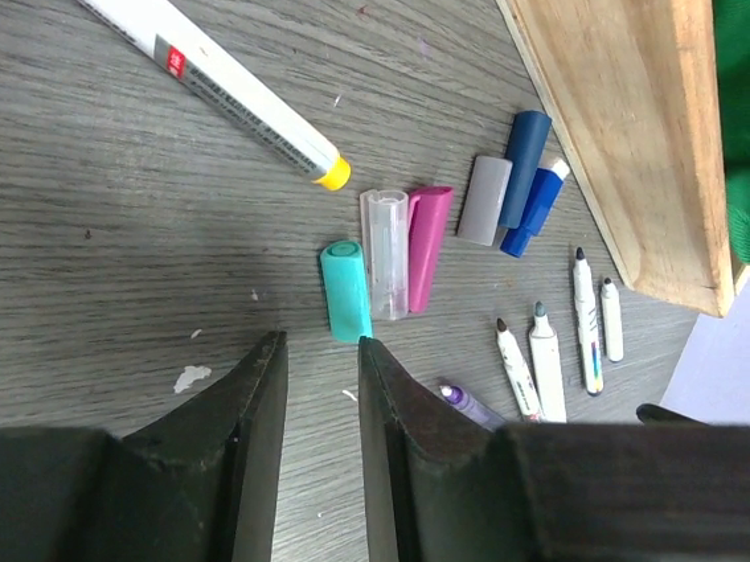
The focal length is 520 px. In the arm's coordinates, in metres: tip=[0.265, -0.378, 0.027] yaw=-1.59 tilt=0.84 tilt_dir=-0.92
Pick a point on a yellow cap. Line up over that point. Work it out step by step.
Yellow cap: pixel (336, 177)
Spot straight below the gripper: (298, 333)
Error right in the image: about 0.004 m
Error up in the image: about 0.048 m
Image right, in the arm's axes = (cos(yaw), sin(yaw)) = (cos(-1.59), sin(-1.59)) = (-0.019, -1.000)
Image up, in the arm's axes = (-sin(yaw), cos(yaw)) = (1.000, -0.019)
Move = error right * image right + error up * image up = 0.004 * (-0.019, -1.000) + 0.048 * (1.000, -0.019) = (0.048, -0.005) m
Target = tip + move = (0.265, -0.378) + (0.048, -0.005) = (0.313, -0.383) m
Length of the move = sqrt(0.048^2 + (-0.005)^2) = 0.048 m
Lined up before moving (within 0.02 m)? 0.048 >= 0.02, so no
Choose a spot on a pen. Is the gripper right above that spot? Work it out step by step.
Pen: pixel (516, 366)
Spot straight below the gripper: (298, 333)
Error right in the image: about 0.121 m
Error up in the image: about -0.054 m
Image right, in the arm's axes = (cos(yaw), sin(yaw)) = (cos(-1.59), sin(-1.59)) = (-0.019, -1.000)
Image up, in the arm's axes = (-sin(yaw), cos(yaw)) = (1.000, -0.019)
Move = error right * image right + error up * image up = 0.121 * (-0.019, -1.000) + (-0.054) * (1.000, -0.019) = (-0.056, -0.120) m
Target = tip + move = (0.265, -0.378) + (-0.056, -0.120) = (0.209, -0.498) m
Length of the move = sqrt((-0.056)^2 + (-0.120)^2) = 0.132 m
Lined up (within 0.02 m)? 0.132 >= 0.02, so no
